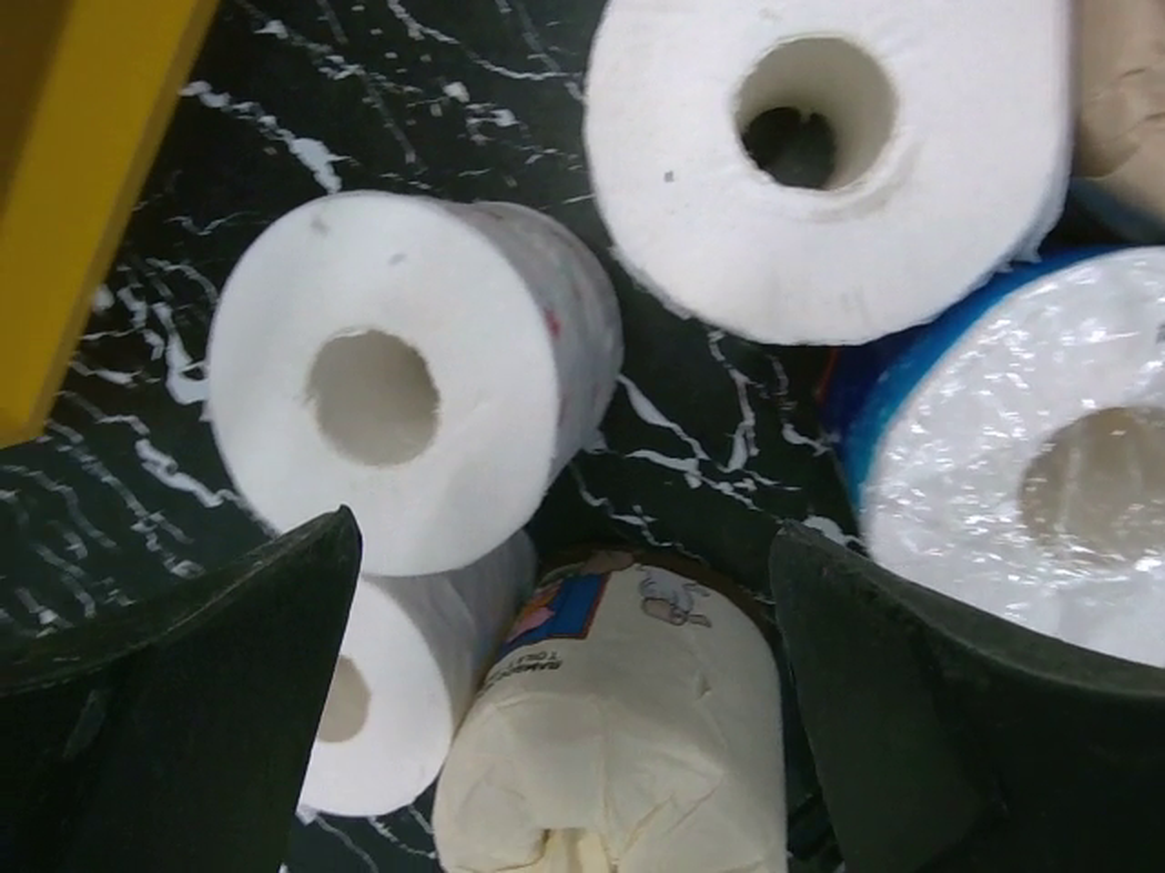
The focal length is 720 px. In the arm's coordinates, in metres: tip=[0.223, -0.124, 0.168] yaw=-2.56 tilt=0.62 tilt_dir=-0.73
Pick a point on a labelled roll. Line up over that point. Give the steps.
Labelled roll: pixel (616, 746)
Where the gripper would land: (637, 386)
Offset right in the image ≈ 0.008 m, ignoring height (the point only appears left of the landing spot because of the viewpoint)
Offset up in the image ≈ -0.084 m
Image right, in the arm's axes = (cos(yaw), sin(yaw)) = (cos(-2.56), sin(-2.56)) = (-0.836, -0.549)
Image up, in the arm's axes = (-sin(yaw), cos(yaw)) = (0.549, -0.836)
Move = offset right · image right + offset up · image up = 0.008 · (-0.836, -0.549) + (-0.084) · (0.549, -0.836) = (-0.053, 0.066) m
New position = tip + move = (0.223, -0.124) + (-0.053, 0.066) = (0.170, -0.058) m
Length of the move = √((-0.053)² + 0.066²) = 0.085 m
Lined up already (within 0.02 m)? 0.085 ≥ 0.02, so no
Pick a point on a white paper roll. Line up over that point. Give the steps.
White paper roll: pixel (1013, 490)
Where the gripper would land: (637, 386)
Offset right in the image ≈ 0.102 m
Offset up in the image ≈ 0.001 m
Image right, in the arm's axes = (cos(yaw), sin(yaw)) = (cos(-2.56), sin(-2.56)) = (-0.836, -0.549)
Image up, in the arm's axes = (-sin(yaw), cos(yaw)) = (0.549, -0.836)
Move = offset right · image right + offset up · image up = 0.102 · (-0.836, -0.549) + 0.001 · (0.549, -0.836) = (-0.085, -0.057) m
New position = tip + move = (0.223, -0.124) + (-0.085, -0.057) = (0.138, -0.181) m
Length of the move = √((-0.085)² + (-0.057)²) = 0.102 m
Lined up already (within 0.02 m)? 0.102 ≥ 0.02, so no
